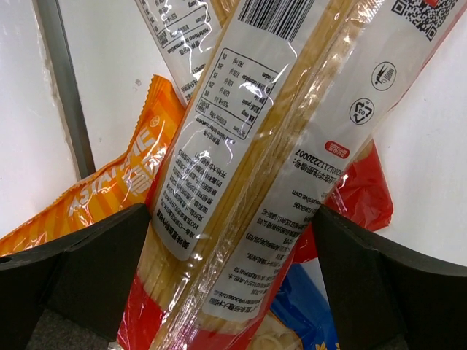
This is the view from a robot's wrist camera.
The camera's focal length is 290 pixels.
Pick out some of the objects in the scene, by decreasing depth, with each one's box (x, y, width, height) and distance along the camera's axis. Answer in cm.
blue pasta bag: [247, 259, 92, 91], 18.2 cm
orange snack package: [0, 77, 185, 180], 15.6 cm
red plastic package: [118, 141, 275, 209], 15.0 cm

